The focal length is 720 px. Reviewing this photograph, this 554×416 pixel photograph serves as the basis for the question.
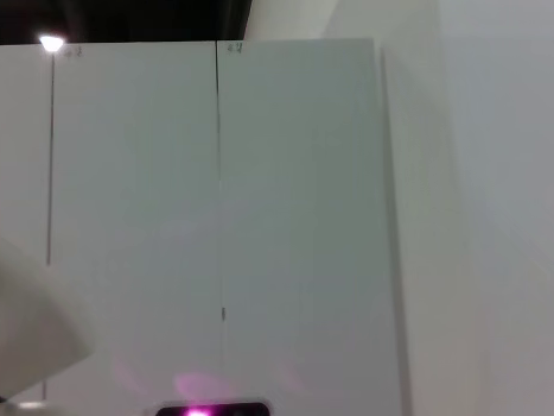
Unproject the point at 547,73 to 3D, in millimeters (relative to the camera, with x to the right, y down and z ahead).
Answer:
(307, -153, 819)

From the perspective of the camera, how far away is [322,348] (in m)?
1.331

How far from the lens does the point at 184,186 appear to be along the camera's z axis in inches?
53.20

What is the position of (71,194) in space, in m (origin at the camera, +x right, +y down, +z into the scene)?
(-0.380, -0.026, 1.333)

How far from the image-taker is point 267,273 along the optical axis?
4.409 ft

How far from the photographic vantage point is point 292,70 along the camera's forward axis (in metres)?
1.401

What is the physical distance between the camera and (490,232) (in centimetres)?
96.9

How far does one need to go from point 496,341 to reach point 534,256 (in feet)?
0.542

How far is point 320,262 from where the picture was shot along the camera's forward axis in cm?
135.4

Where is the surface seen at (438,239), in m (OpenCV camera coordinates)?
(0.259, 0.050, 1.156)

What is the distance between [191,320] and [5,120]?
50.9 centimetres

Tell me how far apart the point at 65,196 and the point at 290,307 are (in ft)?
1.518

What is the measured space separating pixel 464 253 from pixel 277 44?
1.934 feet

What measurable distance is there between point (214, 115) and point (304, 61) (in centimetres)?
21.0

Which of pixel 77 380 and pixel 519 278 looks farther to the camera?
pixel 77 380

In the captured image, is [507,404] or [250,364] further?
[250,364]

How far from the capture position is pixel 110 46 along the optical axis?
4.516ft

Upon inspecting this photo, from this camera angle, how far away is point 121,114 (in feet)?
4.460

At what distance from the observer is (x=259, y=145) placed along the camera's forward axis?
137.3cm

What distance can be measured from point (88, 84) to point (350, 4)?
589 millimetres

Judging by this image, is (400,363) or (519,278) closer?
(519,278)
